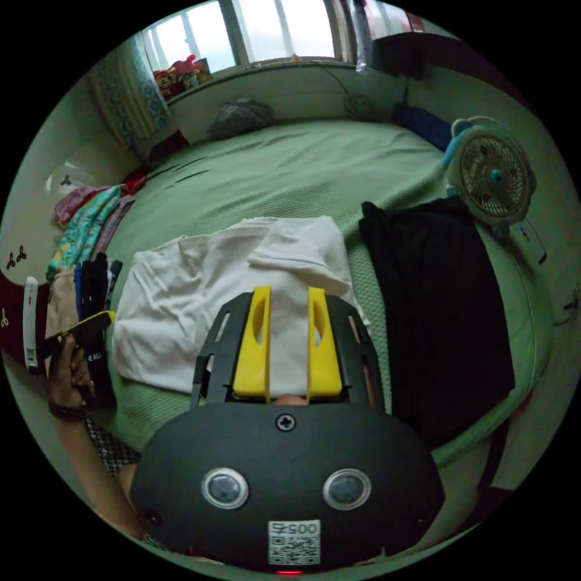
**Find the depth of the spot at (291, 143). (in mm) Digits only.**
568

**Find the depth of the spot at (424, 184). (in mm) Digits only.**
318

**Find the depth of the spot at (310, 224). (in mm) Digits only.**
306

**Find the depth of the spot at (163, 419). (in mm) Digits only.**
200

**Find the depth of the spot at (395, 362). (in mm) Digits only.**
195

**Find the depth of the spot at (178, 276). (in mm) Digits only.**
288

